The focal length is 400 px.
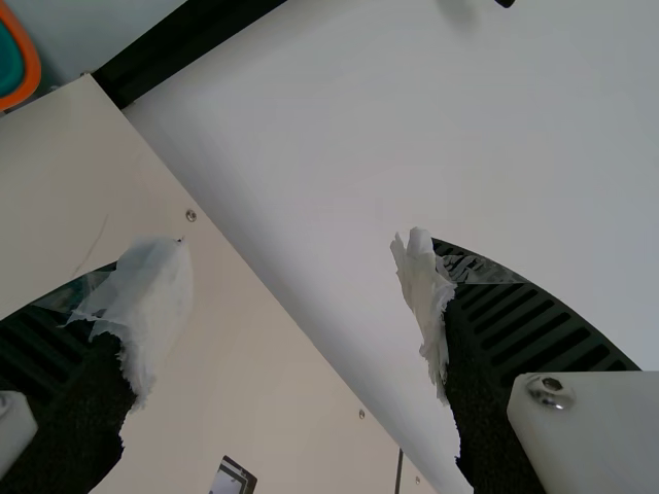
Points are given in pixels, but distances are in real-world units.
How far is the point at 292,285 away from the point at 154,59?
33.2cm

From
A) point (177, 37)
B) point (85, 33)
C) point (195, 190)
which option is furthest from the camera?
point (195, 190)

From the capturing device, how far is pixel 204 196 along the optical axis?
50.9cm

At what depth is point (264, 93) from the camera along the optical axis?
16.17 inches

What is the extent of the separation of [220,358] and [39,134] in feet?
0.899

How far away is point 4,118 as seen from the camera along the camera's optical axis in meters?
0.312

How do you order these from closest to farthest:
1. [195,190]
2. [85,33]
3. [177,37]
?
[177,37]
[85,33]
[195,190]

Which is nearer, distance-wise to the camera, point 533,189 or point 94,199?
point 94,199

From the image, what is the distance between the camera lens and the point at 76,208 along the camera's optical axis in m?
0.344

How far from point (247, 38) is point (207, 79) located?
6.5 centimetres

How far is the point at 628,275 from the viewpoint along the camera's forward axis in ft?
1.469

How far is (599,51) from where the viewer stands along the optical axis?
1.073 feet

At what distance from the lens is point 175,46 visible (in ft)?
1.172

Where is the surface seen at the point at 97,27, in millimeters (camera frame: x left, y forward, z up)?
(235, 402, 216)

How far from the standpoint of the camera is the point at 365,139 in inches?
16.46

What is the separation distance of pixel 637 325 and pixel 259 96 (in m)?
0.518

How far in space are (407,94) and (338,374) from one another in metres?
0.434

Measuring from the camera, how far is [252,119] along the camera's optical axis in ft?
1.420

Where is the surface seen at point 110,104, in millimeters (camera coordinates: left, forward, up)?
(216, 392, 134)

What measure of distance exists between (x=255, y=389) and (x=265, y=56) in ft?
1.206

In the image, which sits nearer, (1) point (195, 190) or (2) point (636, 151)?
(2) point (636, 151)

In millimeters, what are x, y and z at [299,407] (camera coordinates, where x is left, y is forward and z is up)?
(41, 535, -223)
